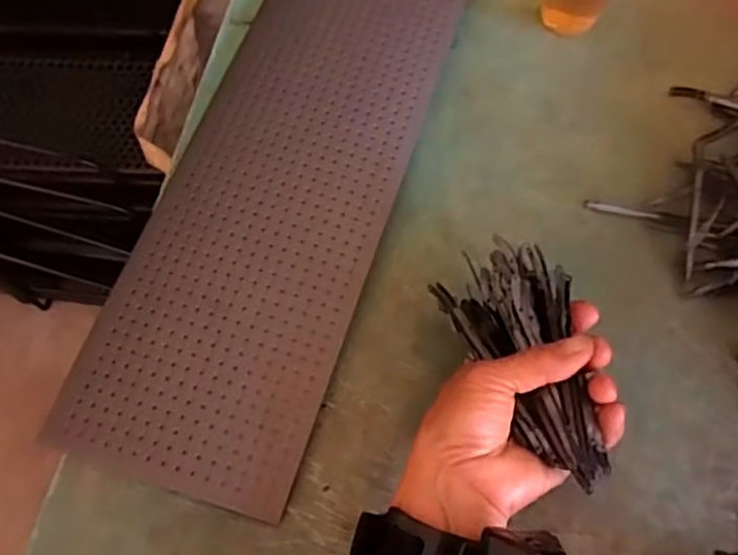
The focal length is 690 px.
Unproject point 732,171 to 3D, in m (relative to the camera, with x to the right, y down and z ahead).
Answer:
(0.238, -0.070, 0.443)

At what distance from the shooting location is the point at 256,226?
429 millimetres

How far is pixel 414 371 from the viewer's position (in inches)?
16.13

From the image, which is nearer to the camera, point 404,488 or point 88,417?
point 404,488

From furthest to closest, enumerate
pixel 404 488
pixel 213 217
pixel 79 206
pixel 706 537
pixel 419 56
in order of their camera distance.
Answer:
1. pixel 79 206
2. pixel 419 56
3. pixel 213 217
4. pixel 706 537
5. pixel 404 488

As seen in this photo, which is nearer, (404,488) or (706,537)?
(404,488)

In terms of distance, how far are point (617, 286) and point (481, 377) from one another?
150mm

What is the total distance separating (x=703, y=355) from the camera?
0.409 meters

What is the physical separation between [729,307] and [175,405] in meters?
0.334

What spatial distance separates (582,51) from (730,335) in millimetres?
233

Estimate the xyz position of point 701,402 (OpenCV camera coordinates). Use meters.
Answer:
(0.194, 0.073, 0.398)

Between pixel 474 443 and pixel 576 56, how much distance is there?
12.57 inches

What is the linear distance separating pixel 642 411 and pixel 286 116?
29.1cm

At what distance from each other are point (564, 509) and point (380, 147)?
24.8 centimetres

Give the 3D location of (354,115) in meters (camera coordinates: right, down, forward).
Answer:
(-0.009, -0.110, 0.461)

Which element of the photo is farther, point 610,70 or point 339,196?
point 610,70

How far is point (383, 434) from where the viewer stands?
1.295ft

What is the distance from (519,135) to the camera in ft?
1.561

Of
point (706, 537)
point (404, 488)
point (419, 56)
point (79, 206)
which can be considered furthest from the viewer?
point (79, 206)

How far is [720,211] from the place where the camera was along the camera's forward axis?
1.427 ft

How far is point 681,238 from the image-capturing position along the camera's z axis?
17.21 inches

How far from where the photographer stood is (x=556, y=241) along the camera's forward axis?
0.444m

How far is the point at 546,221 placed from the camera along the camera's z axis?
45.0cm
